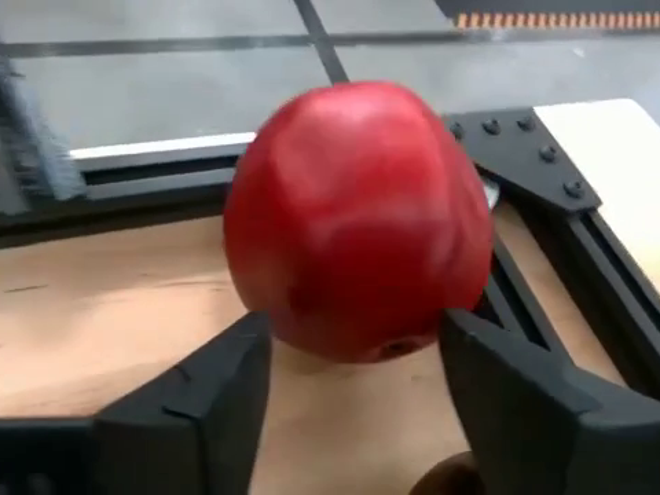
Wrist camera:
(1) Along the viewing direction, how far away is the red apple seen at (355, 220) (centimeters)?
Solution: Approximately 9.7 centimeters.
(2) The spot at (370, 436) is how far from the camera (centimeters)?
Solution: Approximately 14.6 centimeters.
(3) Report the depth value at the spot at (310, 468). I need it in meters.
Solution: Approximately 0.138 meters.
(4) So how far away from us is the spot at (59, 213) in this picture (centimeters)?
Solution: Approximately 14.4 centimeters.
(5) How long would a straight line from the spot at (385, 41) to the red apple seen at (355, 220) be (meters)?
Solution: Approximately 1.980 meters.
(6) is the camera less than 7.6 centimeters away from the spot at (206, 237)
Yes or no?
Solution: No.
